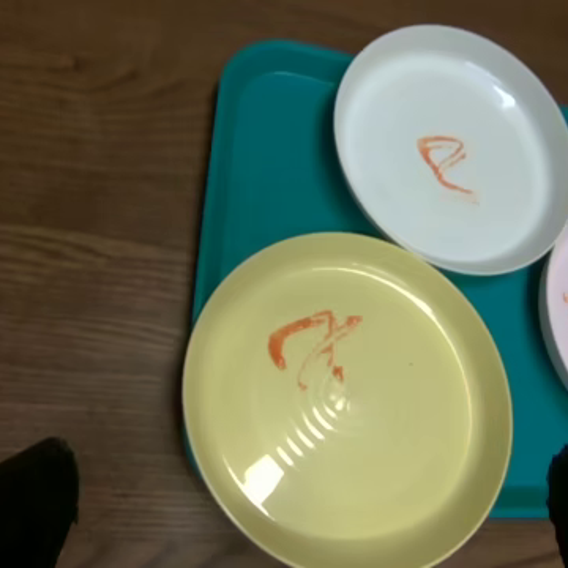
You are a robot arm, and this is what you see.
Input: The yellow-green plate seen at 349,407 right of the gripper?
A) No B) Yes
Output: B) Yes
Input: how far left-right is the blue tray seen at 278,198 relative to the hand
A) right: 2.2 centimeters B) left: 2.2 centimeters
Output: B) left: 2.2 centimeters
Input: Along the viewing direction, how far away is the yellow-green plate seen at 349,407?
A) 16.3 centimeters B) 9.3 centimeters C) 28.6 centimeters
Output: C) 28.6 centimeters
Input: How far is the blue tray seen at 278,198 from me, looking through this camera?
A) 19.5 centimeters B) 33.0 centimeters
Output: B) 33.0 centimeters
